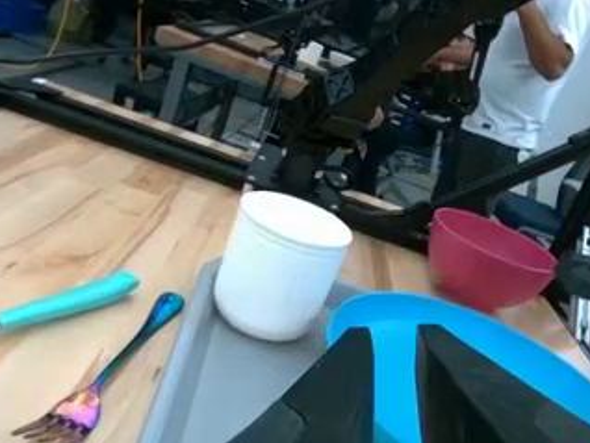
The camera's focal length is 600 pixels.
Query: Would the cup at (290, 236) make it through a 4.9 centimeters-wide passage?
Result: no
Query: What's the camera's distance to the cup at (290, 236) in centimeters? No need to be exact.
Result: 41
